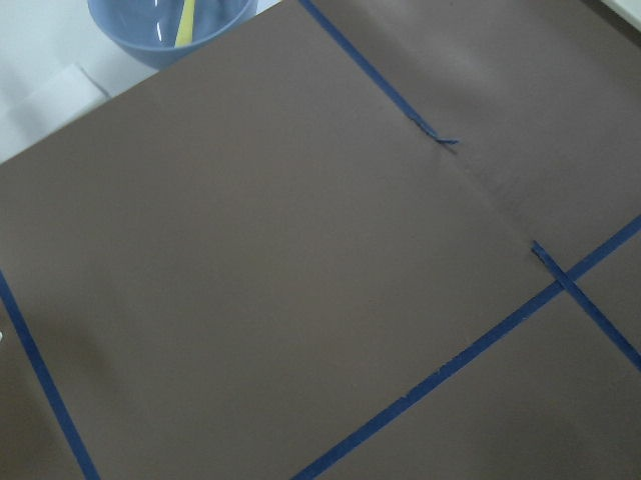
is the camera less than 20 centimetres away from the surface at (169, 124) Answer: no
What distance separates the surface at (225, 128) from the surface at (413, 396)? Tell me briefly. Answer: approx 29.6 centimetres
Depth-wise, which is further back, the surface at (365, 450) or the surface at (225, 128)? Tell me briefly. Answer: The surface at (225, 128) is further away.
Which of the two, the surface at (413, 396) or the surface at (354, 191), is further from the camera? Tell me briefly. Answer: It would be the surface at (354, 191).
What is the depth value of the surface at (203, 222)? Tell me briefly. Answer: 42.2 centimetres, roughly.
Measure the surface at (365, 450) to the surface at (169, 124), straight line. Tell me briefly. Answer: I get 34.4 centimetres.
Compute the depth of the surface at (342, 26) in camera coordinates. Tell me briefly. Answer: It's about 48.0 centimetres away.
